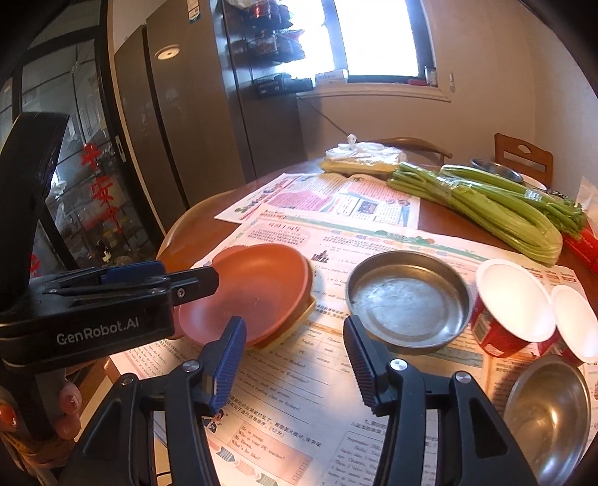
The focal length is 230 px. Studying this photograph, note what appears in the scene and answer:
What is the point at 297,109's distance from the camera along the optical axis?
117.7cm

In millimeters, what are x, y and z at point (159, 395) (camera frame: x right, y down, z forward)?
(-49, 48, 62)

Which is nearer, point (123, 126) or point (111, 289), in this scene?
point (111, 289)

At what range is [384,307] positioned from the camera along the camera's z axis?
22.5 centimetres

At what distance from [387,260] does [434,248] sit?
8.9 centimetres

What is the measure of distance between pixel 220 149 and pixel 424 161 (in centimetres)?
109.1

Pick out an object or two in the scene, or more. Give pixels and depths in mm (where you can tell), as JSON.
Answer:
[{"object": "round steel dish", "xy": [407, 299], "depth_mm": 227}, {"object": "steel bowl", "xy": [549, 403]}]

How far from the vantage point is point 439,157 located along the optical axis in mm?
1008

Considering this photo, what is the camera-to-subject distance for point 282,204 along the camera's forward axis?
44.7cm

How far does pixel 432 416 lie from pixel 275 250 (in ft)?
0.80

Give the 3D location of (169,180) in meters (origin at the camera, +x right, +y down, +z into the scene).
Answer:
(-0.742, -0.473, 1.126)

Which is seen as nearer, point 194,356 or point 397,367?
point 397,367

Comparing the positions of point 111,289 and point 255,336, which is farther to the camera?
point 255,336

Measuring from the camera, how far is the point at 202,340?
18.0 cm

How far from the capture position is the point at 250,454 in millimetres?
128

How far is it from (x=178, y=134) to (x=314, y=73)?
0.89 meters

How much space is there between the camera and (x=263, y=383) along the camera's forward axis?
18.1 centimetres

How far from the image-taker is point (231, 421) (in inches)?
5.99
